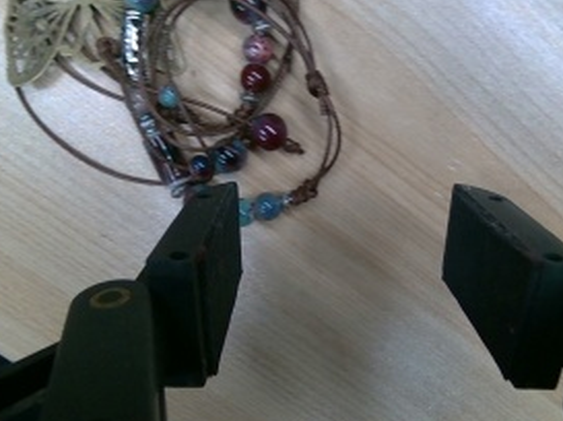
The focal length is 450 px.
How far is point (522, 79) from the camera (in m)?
0.12
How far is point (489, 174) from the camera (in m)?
0.13
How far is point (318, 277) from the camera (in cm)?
13.4
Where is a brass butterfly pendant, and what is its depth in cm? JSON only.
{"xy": [64, 7], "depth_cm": 11.7}
